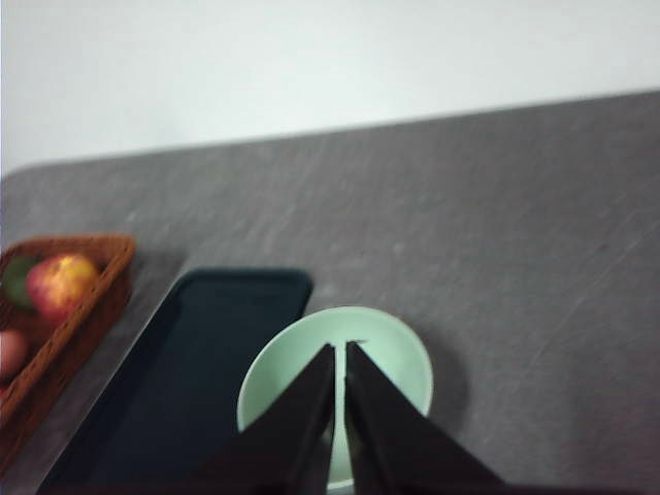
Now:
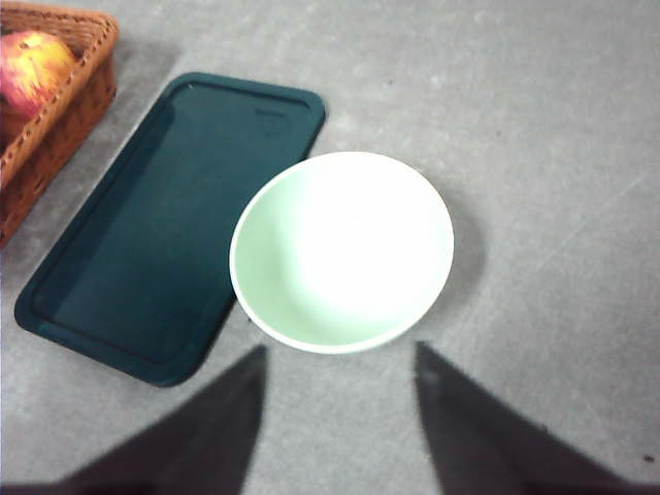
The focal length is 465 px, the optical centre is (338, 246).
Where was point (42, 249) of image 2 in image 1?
[62, 441]
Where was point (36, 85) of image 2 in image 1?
[65, 296]
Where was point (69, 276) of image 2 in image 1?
[86, 465]
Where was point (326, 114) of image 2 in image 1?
[312, 285]
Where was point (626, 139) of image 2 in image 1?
[561, 270]
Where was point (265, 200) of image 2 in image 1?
[266, 360]
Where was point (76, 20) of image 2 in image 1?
[100, 242]
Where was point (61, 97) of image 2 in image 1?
[86, 303]
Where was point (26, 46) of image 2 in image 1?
[58, 268]
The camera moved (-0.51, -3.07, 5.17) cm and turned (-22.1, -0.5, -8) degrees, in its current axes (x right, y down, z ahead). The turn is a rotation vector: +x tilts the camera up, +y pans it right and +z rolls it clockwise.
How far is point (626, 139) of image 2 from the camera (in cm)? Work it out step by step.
In image 1: (561, 270)
Lens distortion: small
Without the rotation = (561, 270) rotated by (22.1, 0.5, 8) degrees = (583, 119)
Disparity in x = 583 - 626 = -43 px
Pixels from centre = 583 - 338 = 245 px
Depth = (focal length × move right - pixels from centre × move ahead) / disparity = (465 × (-0.51) - 245 × 5.17) / (-43) = (-237.15 - 1266.65) / (-43) = -1503.8 / (-43) = 35.0 cm
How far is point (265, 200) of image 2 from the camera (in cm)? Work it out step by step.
In image 1: (266, 360)
Lens distortion: small
Without the rotation = (266, 360) rotated by (22.1, 0.5, 8) degrees = (269, 168)
Disparity in y = 168 - 200 = -32 px
Pixels from centre = 168 - 246 = -78 px
Depth = (focal length × move down - pixels from centre × move ahead) / disparity = (465 × (-3.07) - (-78) × 5.17) / (-32) = (-1427.55 - (-403.26)) / (-32) = -1024.29 / (-32) = 32.0 cm
